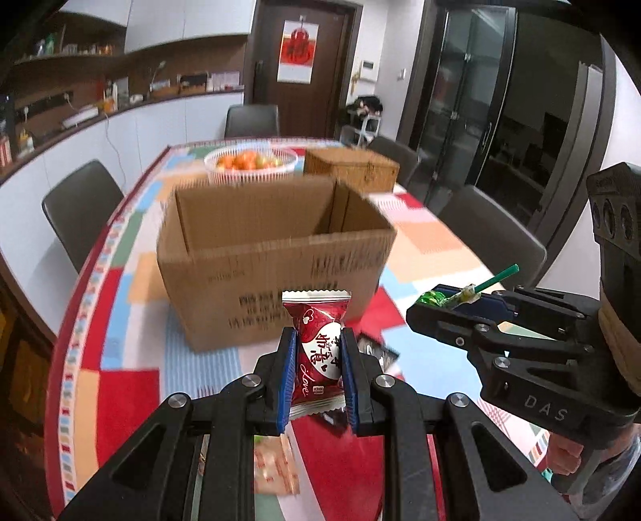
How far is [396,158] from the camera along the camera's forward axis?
848mm

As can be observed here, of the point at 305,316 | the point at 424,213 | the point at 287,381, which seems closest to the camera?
the point at 287,381

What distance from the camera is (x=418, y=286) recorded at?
0.412 m

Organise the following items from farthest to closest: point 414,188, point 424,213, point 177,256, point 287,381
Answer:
point 414,188 > point 424,213 > point 177,256 > point 287,381

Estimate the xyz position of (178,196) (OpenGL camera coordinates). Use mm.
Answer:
(-176, 96, -265)

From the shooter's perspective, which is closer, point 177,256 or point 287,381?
point 287,381

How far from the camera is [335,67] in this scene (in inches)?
71.53

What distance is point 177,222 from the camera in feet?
0.867

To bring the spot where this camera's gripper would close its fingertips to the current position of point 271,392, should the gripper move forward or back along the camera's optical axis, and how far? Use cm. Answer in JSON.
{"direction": "back", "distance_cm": 5.5}

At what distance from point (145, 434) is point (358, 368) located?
0.258 ft

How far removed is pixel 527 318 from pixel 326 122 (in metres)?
2.661

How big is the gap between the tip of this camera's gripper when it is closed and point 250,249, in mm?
97

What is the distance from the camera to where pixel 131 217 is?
44.7cm

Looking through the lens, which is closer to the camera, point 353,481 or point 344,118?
point 353,481

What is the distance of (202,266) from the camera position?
185 mm

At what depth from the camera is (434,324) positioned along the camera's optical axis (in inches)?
4.83

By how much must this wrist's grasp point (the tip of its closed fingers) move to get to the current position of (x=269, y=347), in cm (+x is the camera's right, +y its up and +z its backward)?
(-6.0, -5.8, -16.3)

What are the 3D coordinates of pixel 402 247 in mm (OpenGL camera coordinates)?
(178, 54, -497)

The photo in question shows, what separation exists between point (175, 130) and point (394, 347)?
205.7cm

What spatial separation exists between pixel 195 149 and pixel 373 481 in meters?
1.191

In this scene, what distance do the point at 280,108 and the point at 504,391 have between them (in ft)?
8.467

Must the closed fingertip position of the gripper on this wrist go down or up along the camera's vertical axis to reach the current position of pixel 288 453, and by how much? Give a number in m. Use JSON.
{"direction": "down", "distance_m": 0.136}

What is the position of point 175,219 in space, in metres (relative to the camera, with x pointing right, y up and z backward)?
(-0.168, 0.063, -0.254)

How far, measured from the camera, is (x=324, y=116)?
2.184 m

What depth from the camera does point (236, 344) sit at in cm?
27.9

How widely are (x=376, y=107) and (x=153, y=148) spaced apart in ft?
6.479
